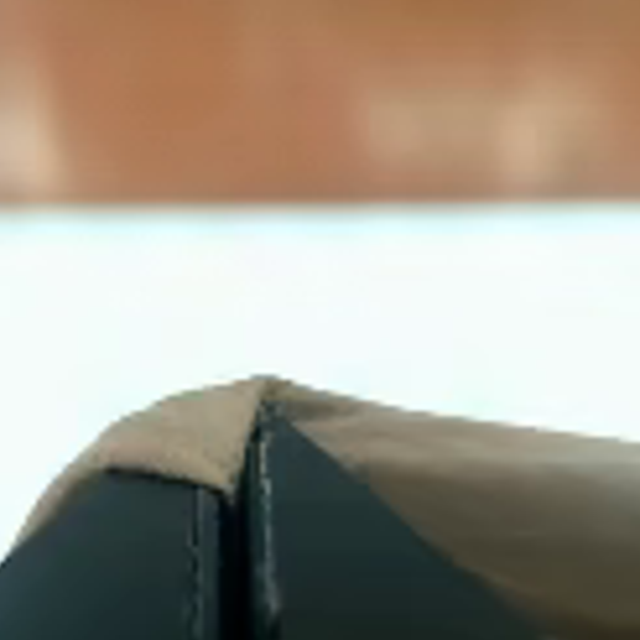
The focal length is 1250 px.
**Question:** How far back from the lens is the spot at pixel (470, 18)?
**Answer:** 93.3 cm.

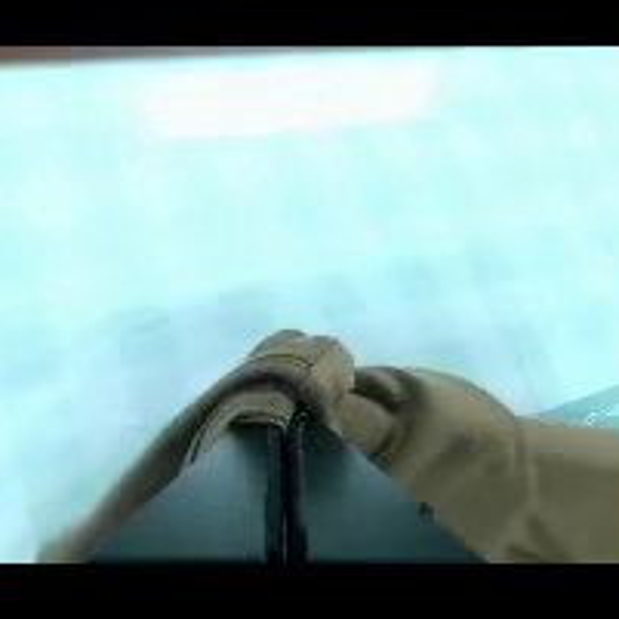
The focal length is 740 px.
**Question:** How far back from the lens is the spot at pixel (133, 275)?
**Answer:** 52.0 cm.

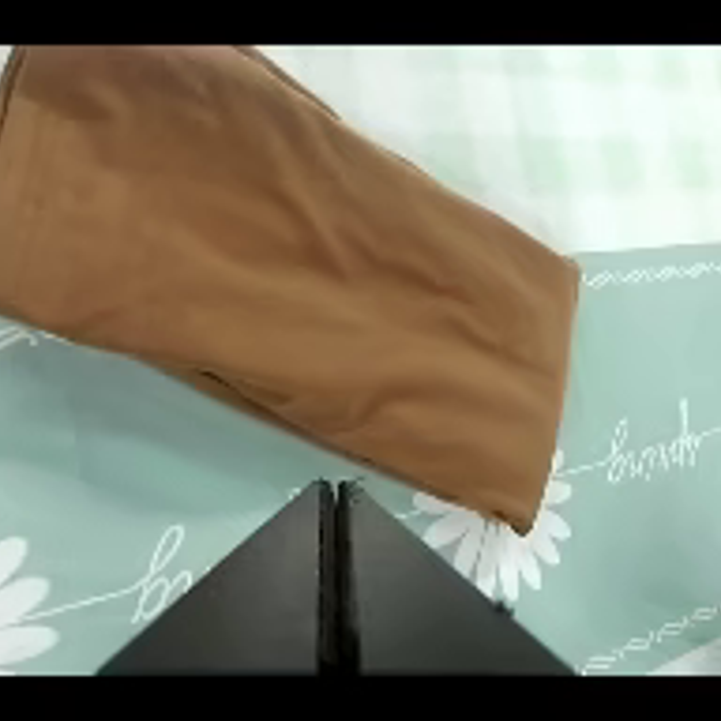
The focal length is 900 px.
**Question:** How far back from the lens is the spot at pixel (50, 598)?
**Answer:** 36.9 cm.

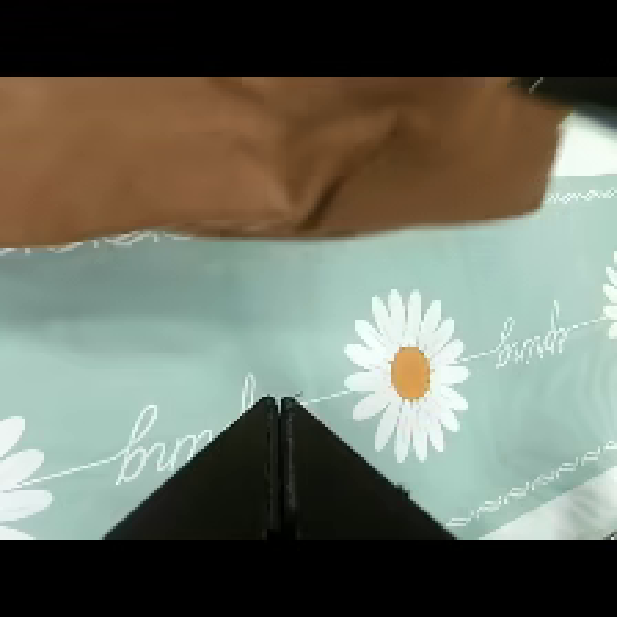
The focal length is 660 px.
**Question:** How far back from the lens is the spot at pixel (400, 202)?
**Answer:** 47.5 cm.

